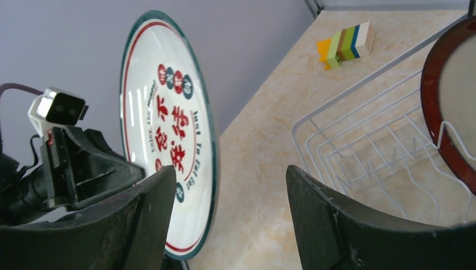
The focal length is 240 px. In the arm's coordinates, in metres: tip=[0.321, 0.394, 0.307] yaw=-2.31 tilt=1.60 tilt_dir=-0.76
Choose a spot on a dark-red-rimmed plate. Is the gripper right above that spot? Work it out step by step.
Dark-red-rimmed plate: at (448, 74)
Going straight down, the gripper lands at: (231, 170)
Offset right in the picture ~ 0.174 m
Offset up in the picture ~ 0.149 m
Picture right, in the arm's axes = (cos(yaw), sin(yaw)) = (cos(-2.31), sin(-2.31)) = (-0.674, -0.739)
Picture up, in the arm's axes = (-sin(yaw), cos(yaw)) = (0.739, -0.674)
Move = offset right * picture right + offset up * picture up = 0.174 * (-0.674, -0.739) + 0.149 * (0.739, -0.674) = (-0.007, -0.229) m
New position = tip + move = (0.321, 0.394) + (-0.007, -0.229) = (0.314, 0.165) m
Length of the move = sqrt((-0.007)**2 + (-0.229)**2) = 0.229 m
Lined up (within 0.02 m)? 0.229 >= 0.02, so no
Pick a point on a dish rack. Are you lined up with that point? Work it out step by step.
Dish rack: at (367, 149)
Going straight down, the gripper lands at: (231, 170)
Offset right in the picture ~ 0.061 m
Offset up in the picture ~ 0.168 m
Picture right, in the arm's axes = (cos(yaw), sin(yaw)) = (cos(-2.31), sin(-2.31)) = (-0.674, -0.739)
Picture up, in the arm's axes = (-sin(yaw), cos(yaw)) = (0.739, -0.674)
Move = offset right * picture right + offset up * picture up = 0.061 * (-0.674, -0.739) + 0.168 * (0.739, -0.674) = (0.083, -0.158) m
New position = tip + move = (0.321, 0.394) + (0.083, -0.158) = (0.404, 0.236) m
Length of the move = sqrt(0.083**2 + (-0.158)**2) = 0.178 m
Lined up (within 0.02 m)? 0.178 >= 0.02, so no
